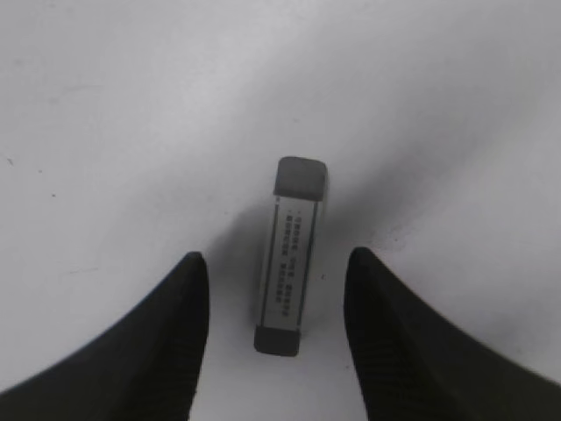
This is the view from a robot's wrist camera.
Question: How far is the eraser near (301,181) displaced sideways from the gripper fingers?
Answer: Right 0.8cm.

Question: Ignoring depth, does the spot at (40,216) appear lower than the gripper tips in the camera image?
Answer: No.

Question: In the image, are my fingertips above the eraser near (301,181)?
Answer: No.

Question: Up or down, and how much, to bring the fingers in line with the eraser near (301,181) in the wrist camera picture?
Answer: Up 2.2cm.

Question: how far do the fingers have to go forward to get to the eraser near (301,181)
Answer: 2.3cm.

